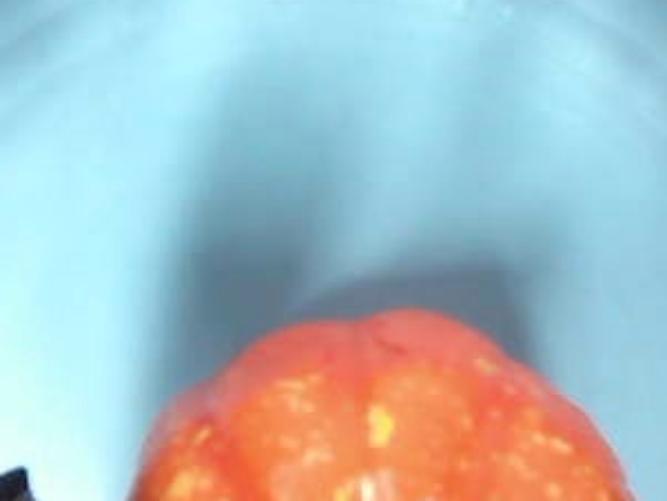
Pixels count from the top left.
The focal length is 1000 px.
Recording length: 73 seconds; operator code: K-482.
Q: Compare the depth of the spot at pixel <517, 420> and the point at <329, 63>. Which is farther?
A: The point at <329, 63>
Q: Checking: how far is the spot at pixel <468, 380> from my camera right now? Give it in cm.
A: 12.7 centimeters
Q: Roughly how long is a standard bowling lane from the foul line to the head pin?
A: It is 60 feet, or about 18.3 metres, long.
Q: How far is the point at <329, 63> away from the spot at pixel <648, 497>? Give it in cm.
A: 9.5 centimeters
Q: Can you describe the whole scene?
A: A bright orange-red object with rounded lobes and yellowish highlights fills the bottom of the view, cut off by the lower edge. Behind it is a smooth pale blue surface with soft grey shadows and faint curved lines near the top. A small dark item pokes in at the bottom left corner.
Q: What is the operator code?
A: The operator code is K-482.
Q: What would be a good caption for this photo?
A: A shiny, lobed orange-red object against a pale blue surface.
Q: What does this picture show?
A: It shows the rounded, ridged top of a glossy orange-red object, possibly a vegetable or a model of one, in front of a light blue background.
